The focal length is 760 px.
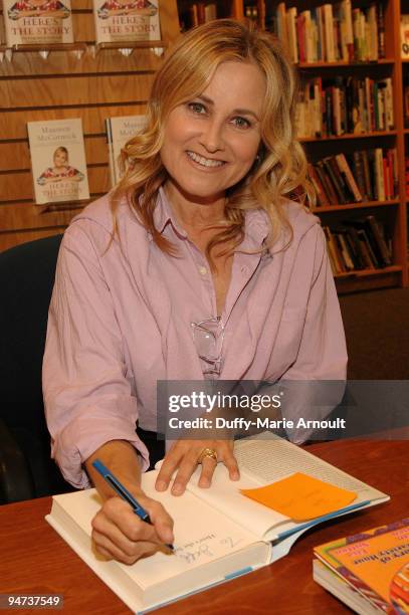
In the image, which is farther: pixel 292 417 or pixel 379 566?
pixel 292 417

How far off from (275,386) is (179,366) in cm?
30

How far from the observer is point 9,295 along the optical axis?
185 cm

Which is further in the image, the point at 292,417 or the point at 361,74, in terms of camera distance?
the point at 361,74

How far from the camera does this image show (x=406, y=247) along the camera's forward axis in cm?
611

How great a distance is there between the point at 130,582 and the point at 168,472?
10.8 inches

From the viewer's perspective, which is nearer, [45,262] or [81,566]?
[81,566]

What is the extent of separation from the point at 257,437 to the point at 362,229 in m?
4.79

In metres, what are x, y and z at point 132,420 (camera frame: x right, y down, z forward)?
(-0.14, 0.22, 1.51)

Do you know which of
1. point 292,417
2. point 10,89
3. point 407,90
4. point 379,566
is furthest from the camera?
point 407,90

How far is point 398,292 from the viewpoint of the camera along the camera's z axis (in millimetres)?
5945

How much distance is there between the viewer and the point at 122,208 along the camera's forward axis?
180 centimetres

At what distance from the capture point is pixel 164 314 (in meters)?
1.70

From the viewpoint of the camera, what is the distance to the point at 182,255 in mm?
1824

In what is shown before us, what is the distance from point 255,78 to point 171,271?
495mm

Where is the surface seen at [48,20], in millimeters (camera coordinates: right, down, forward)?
(-587, -1082, 2877)

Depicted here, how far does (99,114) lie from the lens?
3.05 m

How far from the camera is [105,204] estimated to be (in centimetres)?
181

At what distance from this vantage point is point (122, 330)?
5.49ft

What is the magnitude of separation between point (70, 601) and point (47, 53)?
2.42 metres

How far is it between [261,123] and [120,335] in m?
0.63

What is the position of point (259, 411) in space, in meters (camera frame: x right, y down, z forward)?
(0.13, 0.24, 1.77)

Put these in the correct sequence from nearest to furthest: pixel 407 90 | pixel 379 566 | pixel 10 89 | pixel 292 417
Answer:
pixel 379 566
pixel 292 417
pixel 10 89
pixel 407 90
